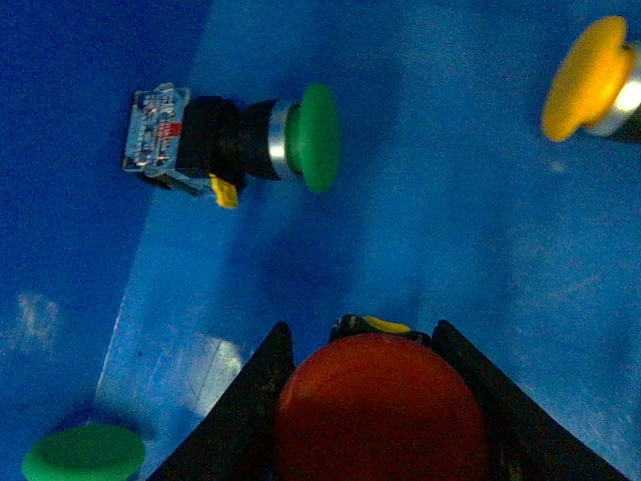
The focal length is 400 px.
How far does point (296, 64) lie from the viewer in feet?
0.588

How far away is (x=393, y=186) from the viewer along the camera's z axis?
16.4cm

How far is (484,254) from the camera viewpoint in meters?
0.154

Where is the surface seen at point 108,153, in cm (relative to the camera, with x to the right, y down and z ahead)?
(-8.0, -3.5, 15.1)

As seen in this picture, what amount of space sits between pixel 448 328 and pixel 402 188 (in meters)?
0.083

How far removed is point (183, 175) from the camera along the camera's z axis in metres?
0.151

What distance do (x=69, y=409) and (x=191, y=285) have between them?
0.230 feet

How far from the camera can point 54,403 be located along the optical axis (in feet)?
0.510

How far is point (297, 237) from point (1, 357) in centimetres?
11.0

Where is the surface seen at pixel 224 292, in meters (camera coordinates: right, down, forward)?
(-0.041, 0.020, 0.170)

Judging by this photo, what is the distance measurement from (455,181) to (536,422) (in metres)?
0.110

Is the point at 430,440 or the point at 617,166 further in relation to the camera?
the point at 617,166

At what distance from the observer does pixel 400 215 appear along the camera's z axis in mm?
162

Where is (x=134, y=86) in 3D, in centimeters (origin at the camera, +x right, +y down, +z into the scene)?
(-7.3, -6.2, 15.5)

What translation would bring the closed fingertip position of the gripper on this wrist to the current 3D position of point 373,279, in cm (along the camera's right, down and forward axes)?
(1.2, -0.8, 5.9)

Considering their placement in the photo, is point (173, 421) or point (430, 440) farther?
point (173, 421)

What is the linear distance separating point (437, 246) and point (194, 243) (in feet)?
0.336

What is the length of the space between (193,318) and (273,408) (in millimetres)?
111

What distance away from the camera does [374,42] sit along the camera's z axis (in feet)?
0.573

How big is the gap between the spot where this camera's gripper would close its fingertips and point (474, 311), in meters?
0.070

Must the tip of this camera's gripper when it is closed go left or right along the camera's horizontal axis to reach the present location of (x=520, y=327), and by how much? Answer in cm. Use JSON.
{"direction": "right", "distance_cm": 6.5}

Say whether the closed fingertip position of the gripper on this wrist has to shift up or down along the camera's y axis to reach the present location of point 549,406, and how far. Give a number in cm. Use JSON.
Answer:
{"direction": "down", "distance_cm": 3.6}

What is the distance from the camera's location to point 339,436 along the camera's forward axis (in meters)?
0.067

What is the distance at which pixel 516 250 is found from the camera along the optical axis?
0.499 ft
